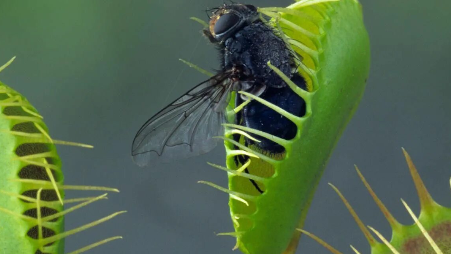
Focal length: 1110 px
distance camera to the fly at pixel <216, 92>: 0.09 metres
